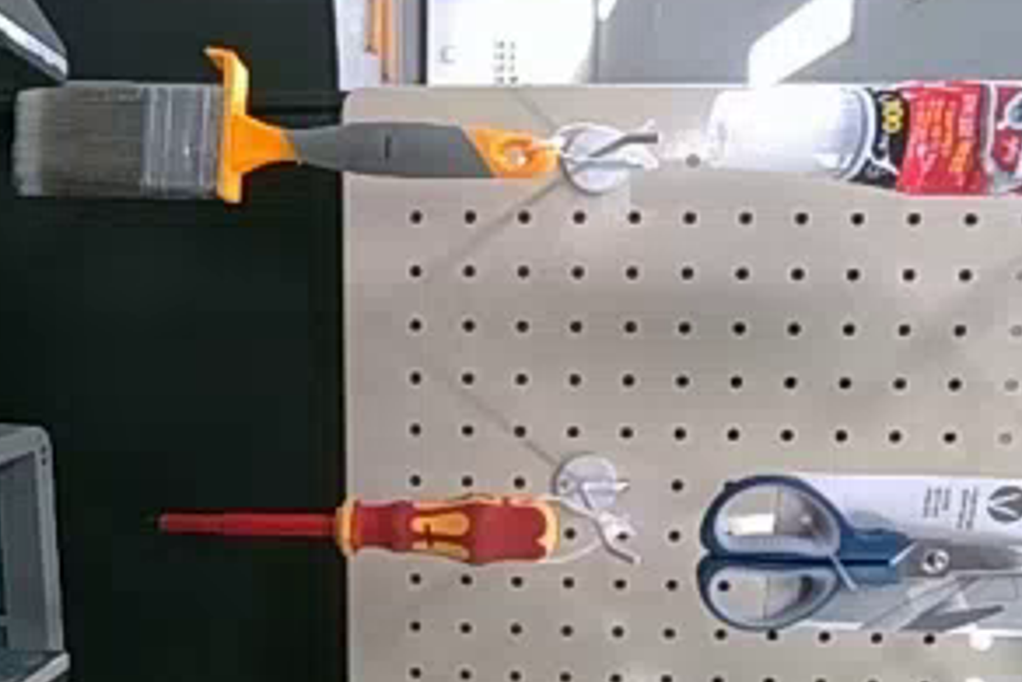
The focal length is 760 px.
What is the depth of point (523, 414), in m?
0.419
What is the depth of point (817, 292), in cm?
40.0
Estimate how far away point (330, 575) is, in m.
0.450
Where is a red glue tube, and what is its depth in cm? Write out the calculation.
Location: (922, 138)
Edge pixels: (941, 85), (941, 194)
Apparent size = 194 - 85 = 109 px
Real size ≈ 4.2 cm
Depth = focal length * real size / apparent size = 760 * 4.2 / 109 = 29.3 cm
